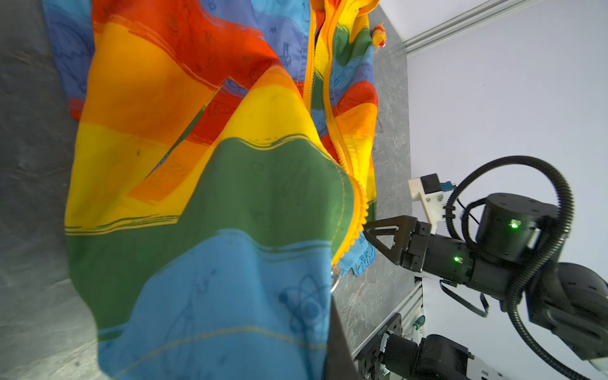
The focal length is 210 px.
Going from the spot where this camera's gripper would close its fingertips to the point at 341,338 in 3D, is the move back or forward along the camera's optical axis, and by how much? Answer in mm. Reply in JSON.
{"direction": "back", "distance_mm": 29}

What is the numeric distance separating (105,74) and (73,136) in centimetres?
4.5

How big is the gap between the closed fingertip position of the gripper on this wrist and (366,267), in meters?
0.355

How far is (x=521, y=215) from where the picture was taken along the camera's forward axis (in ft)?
0.706

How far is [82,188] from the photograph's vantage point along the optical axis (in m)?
0.126

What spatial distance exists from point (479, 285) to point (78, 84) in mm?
402

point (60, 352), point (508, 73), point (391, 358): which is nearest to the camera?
point (60, 352)

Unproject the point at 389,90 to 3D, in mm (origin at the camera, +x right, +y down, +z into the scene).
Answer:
(220, -238, 567)

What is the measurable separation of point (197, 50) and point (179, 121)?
5.6cm

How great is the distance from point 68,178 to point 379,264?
1.579ft

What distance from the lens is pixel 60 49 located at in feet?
0.439

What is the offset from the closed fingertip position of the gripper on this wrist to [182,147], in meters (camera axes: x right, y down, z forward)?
(-0.091, -0.078, 0.064)

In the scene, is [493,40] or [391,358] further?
[493,40]

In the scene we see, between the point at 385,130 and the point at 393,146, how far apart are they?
0.060m

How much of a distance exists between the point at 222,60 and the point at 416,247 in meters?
0.280

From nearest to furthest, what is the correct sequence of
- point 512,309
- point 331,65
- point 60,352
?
1. point 60,352
2. point 512,309
3. point 331,65

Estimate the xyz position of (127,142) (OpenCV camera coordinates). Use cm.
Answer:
(-11.9, -2.7, 14.1)

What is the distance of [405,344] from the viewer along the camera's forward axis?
402 millimetres

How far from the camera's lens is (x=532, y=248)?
0.721 feet

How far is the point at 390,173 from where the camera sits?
544mm

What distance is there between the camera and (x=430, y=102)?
26.62 inches

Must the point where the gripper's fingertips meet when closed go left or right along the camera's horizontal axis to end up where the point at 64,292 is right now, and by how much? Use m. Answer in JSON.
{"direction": "left", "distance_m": 0.149}

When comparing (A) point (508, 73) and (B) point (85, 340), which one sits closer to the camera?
(B) point (85, 340)

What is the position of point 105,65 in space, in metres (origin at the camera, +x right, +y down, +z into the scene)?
(-0.124, -0.070, 0.132)

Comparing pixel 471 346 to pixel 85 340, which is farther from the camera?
pixel 471 346

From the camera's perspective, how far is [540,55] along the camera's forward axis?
533mm

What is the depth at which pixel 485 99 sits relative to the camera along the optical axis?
59.6 cm
